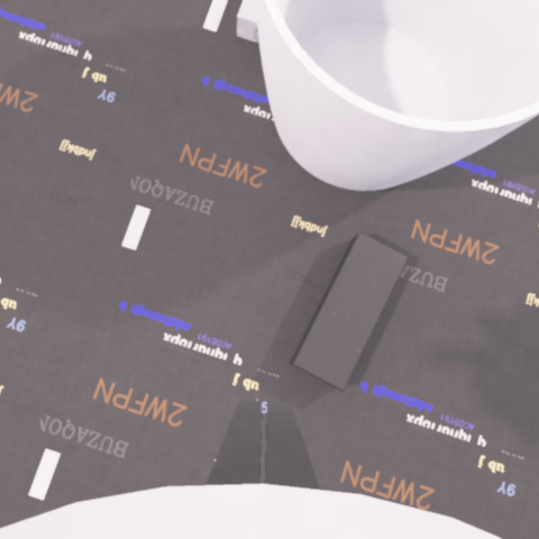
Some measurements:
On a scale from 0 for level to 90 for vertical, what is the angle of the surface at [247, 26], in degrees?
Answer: 89°.
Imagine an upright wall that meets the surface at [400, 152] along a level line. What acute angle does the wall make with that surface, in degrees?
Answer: 4°.
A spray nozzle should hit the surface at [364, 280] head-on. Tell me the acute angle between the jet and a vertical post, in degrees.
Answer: 0°.
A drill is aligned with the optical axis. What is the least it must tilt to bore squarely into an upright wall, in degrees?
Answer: 81°.
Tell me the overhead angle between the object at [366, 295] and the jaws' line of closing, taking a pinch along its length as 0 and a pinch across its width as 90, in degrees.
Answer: 64°.
